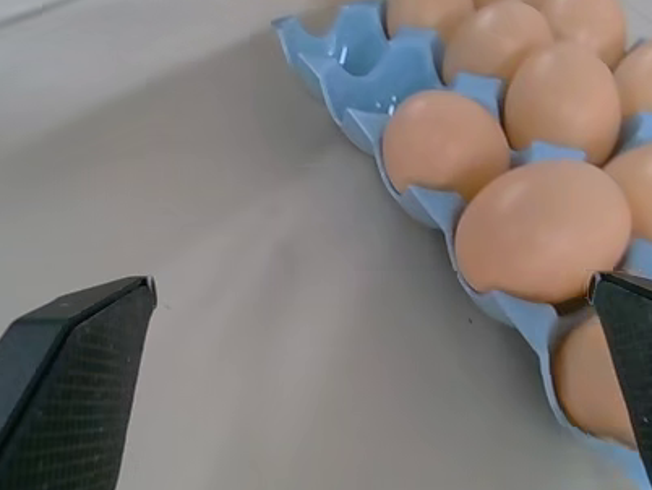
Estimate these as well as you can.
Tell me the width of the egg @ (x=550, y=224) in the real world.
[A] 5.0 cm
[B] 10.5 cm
A
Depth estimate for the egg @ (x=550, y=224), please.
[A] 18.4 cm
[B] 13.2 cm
A
